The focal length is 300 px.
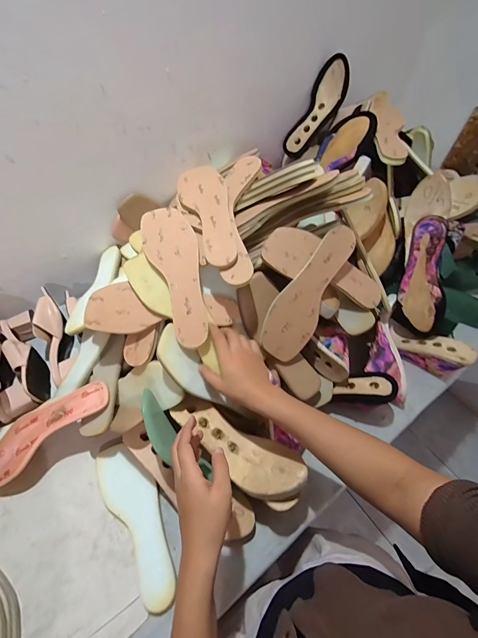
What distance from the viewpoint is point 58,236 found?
0.634 meters

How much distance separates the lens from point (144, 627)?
0.416 meters

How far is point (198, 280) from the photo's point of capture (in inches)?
18.82

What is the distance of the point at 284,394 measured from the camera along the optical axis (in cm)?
42.7

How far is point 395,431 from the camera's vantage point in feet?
1.920

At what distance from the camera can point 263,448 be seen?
47.8 cm

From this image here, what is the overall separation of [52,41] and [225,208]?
0.351 meters

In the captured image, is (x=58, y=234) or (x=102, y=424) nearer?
(x=102, y=424)

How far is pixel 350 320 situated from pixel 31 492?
0.624 metres

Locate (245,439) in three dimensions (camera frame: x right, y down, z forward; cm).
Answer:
(1.0, 19.4, 48.5)

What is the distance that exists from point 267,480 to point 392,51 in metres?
1.131

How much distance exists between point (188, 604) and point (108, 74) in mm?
748

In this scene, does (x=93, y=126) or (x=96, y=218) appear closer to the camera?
(x=93, y=126)

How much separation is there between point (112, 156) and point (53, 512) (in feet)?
2.124

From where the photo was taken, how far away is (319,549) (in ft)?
1.678

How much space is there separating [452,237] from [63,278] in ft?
3.004

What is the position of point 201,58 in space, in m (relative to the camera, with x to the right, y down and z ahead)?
(-0.072, -0.502, 0.581)

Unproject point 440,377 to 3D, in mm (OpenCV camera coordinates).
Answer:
(429, 123, 642)

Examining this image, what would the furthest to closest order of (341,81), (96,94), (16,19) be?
(341,81), (96,94), (16,19)

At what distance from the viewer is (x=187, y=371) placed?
472 mm

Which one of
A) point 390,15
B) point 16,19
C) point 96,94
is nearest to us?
point 16,19

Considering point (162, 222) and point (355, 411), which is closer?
point (162, 222)

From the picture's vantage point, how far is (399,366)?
0.590 m
